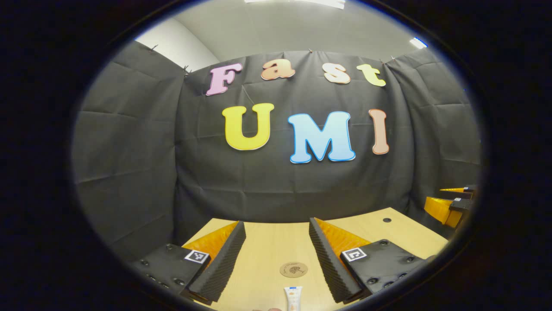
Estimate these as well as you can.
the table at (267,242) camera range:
501 millimeters.
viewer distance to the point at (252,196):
855 millimeters.
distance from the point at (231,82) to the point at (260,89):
272 millimeters.
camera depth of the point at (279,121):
892 millimeters.
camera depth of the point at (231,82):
934 millimeters.
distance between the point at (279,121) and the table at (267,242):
805 millimeters.
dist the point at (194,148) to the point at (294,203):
840 millimeters.
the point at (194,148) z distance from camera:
896 millimeters.
